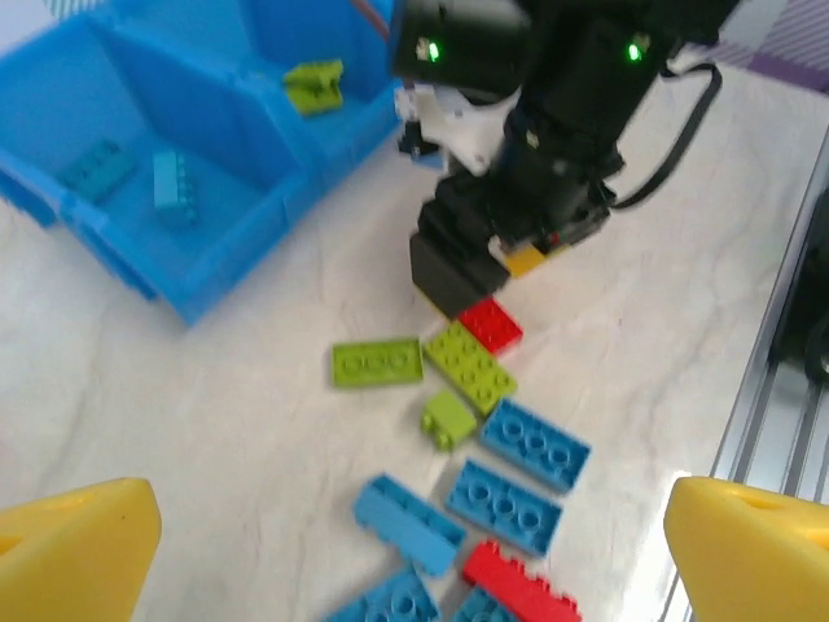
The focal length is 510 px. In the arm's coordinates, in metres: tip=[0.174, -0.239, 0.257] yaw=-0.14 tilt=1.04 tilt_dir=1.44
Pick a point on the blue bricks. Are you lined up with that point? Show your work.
Blue bricks: pixel (505, 498)
Going straight down, the gripper lands at: (412, 598)
Error right in the picture: about 0.056 m
Error up in the picture: about 0.053 m
Picture right, in the arm's axes = (cos(yaw), sin(yaw)) = (cos(-0.14), sin(-0.14)) = (0.990, -0.140)
Picture up, in the arm's axes = (-sin(yaw), cos(yaw)) = (0.140, 0.990)
Move = error right * picture right + error up * picture up = 0.056 * (0.990, -0.140) + 0.053 * (0.140, 0.990) = (0.063, 0.045) m
Target = tip + move = (0.174, -0.239) + (0.063, 0.045) = (0.237, -0.194) m
Distance to move = sqrt(0.063^2 + 0.045^2) = 0.077 m
Lined up (within 0.02 m)? 0.077 >= 0.02, so no
